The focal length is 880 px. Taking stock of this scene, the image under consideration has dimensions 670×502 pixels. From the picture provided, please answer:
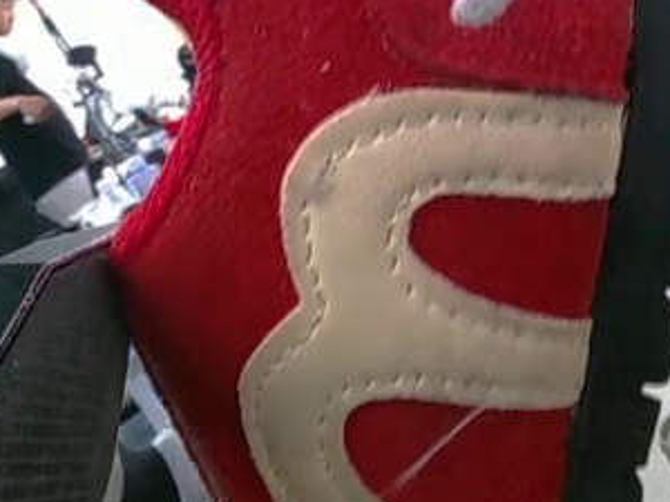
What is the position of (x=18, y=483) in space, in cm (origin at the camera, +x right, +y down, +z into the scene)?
(-2.6, 1.9, 7.2)

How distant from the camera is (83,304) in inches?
3.43

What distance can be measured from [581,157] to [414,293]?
0.022 m

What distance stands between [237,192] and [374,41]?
0.069 ft

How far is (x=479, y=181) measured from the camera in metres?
0.088

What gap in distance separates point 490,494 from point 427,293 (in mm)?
25

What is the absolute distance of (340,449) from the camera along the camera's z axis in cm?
9.7

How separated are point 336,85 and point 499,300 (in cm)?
2.8

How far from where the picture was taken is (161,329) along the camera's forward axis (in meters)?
0.097

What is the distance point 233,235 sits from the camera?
0.301ft

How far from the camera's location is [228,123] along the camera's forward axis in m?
0.089

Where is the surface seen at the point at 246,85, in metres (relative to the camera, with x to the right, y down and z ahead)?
(-0.009, -0.017, 0.088)

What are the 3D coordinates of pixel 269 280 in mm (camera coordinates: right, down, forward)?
(-7, 3, 93)

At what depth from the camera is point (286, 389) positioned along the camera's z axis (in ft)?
0.312

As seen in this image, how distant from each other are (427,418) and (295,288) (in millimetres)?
20

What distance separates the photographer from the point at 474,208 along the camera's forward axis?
89 millimetres

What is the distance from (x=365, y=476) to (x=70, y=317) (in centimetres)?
3.7

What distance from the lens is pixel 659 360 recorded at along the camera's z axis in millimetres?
93
